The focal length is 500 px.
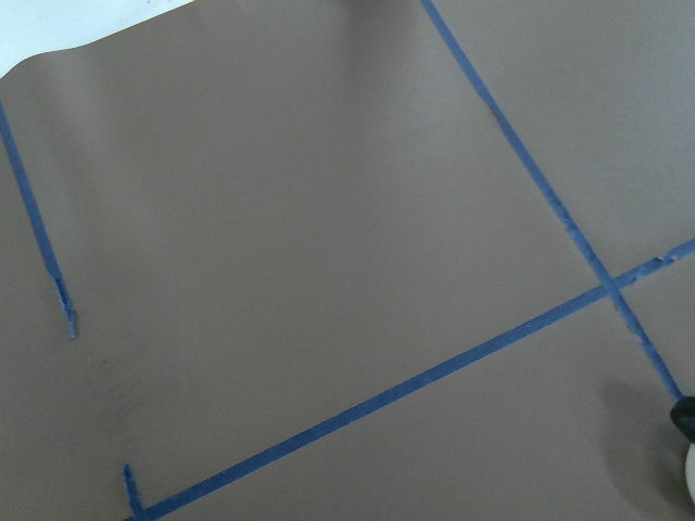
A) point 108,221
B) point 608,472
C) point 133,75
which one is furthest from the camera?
point 133,75

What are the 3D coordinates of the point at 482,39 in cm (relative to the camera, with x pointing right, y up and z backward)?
(12.2, 20.1, -45.4)

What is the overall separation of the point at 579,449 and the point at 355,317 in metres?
0.19

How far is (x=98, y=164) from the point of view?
43.2 centimetres

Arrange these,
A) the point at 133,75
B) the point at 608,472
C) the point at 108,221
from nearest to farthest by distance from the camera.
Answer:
the point at 608,472 < the point at 108,221 < the point at 133,75

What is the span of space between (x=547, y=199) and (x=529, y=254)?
0.05 metres

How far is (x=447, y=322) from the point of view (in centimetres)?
39.5

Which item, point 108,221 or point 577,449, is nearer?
point 577,449

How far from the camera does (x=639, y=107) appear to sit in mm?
436

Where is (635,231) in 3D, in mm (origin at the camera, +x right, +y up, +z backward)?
(235, 25, -409)

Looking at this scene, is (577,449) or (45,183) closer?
(577,449)

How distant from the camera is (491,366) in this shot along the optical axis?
0.39 m

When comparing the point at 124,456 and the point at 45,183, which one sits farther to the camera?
the point at 45,183

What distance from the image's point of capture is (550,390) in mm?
382

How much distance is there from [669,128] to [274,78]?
345 millimetres

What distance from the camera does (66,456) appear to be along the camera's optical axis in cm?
37.5

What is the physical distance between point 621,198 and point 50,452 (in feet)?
1.61

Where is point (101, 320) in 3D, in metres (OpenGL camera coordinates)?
(-0.195, -0.046, -0.399)

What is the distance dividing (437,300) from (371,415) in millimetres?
102

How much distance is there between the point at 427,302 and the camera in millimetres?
399

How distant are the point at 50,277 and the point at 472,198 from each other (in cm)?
35.2

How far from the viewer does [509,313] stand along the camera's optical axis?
0.40m

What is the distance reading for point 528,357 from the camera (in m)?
0.39
